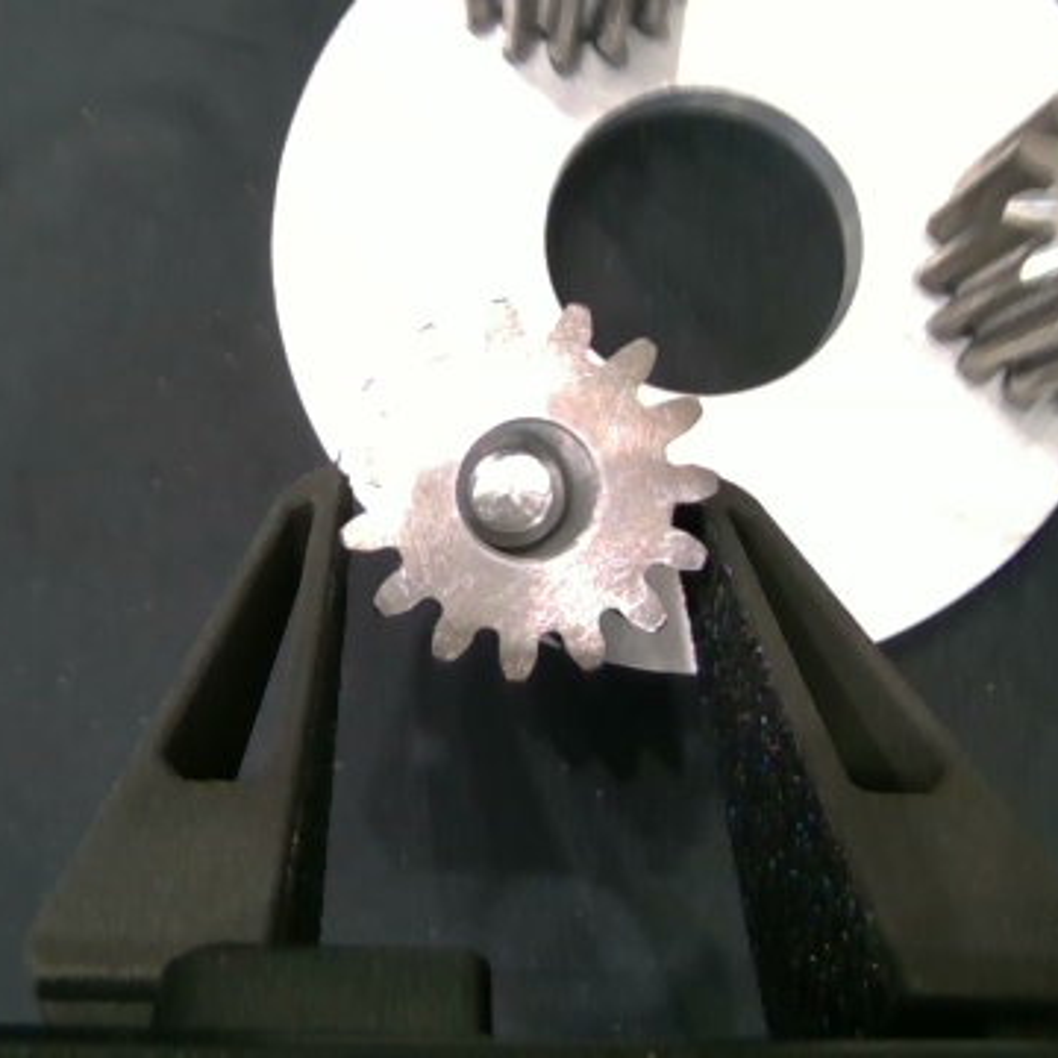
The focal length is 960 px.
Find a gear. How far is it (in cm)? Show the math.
Position in the image: (521, 486)
Endpoints: (357, 490), (715, 490)
Span in the image = 715 - 357 = 358 px
True span: about 4.0 cm
Depth = focal length * true span / span in the image = 960 * 4.0 / 358 = 10.7 cm
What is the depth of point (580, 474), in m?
0.109
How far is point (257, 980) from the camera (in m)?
0.061
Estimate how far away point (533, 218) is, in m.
0.162
